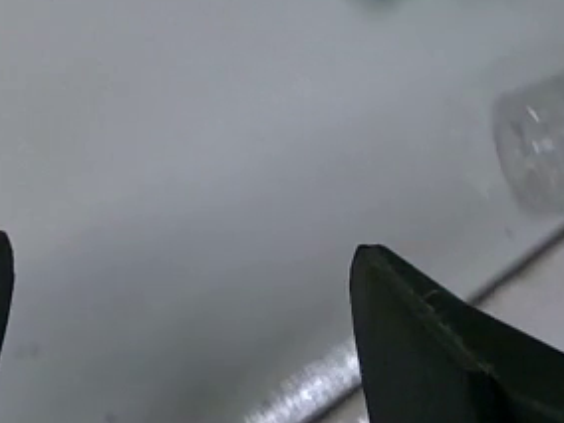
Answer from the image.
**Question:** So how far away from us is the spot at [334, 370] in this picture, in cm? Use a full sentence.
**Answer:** The distance from the camera to the spot at [334, 370] is 33.3 cm.

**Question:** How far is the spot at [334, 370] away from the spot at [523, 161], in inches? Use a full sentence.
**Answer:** The Euclidean distance from the spot at [334, 370] to the spot at [523, 161] measures 5.6 in.

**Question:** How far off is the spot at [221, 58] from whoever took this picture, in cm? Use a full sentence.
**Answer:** In camera coordinates, the spot at [221, 58] has a depth of 32.5 cm.

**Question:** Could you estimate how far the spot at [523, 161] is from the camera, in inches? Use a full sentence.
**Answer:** In camera coordinates, the spot at [523, 161] has a depth of 15.4 in.

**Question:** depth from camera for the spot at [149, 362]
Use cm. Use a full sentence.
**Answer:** Along the camera's viewing axis, the spot at [149, 362] is 29.9 cm out.

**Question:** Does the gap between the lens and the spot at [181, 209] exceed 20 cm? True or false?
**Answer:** True

